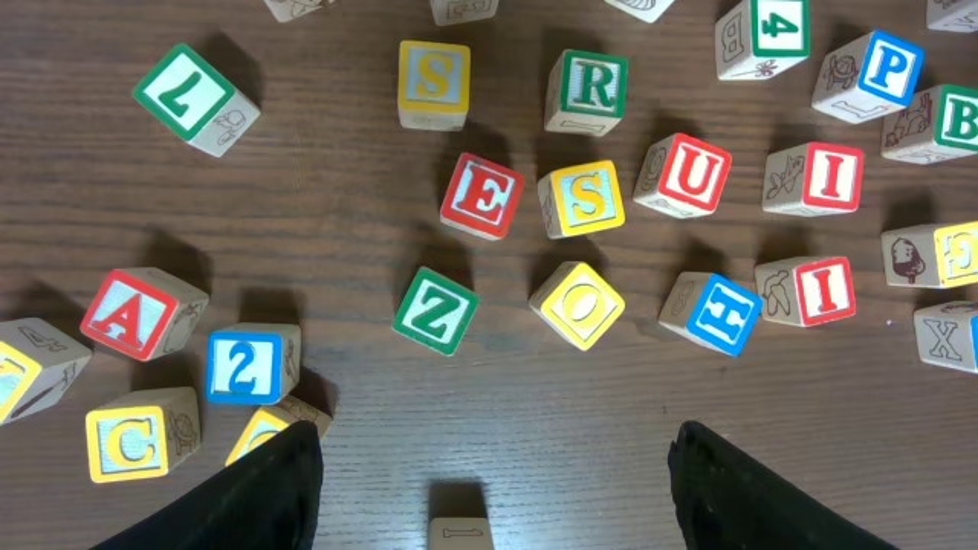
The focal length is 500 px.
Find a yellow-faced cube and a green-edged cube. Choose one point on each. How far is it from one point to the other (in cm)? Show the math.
Yellow-faced cube: at (578, 304), depth ≈ 22.2 cm
Green-edged cube: at (439, 304), depth ≈ 21.5 cm
Difference across the image ≈ 6.1 cm
Depth difference = 22.2 - 21.5 = 0.7 cm
Total distance = sqrt(difference across the image^2 + depth difference^2) = sqrt(6.1^2 + 0.7^2) = 6.1 cm
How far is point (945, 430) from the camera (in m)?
0.282
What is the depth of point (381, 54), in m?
0.238
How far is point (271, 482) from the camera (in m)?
0.075
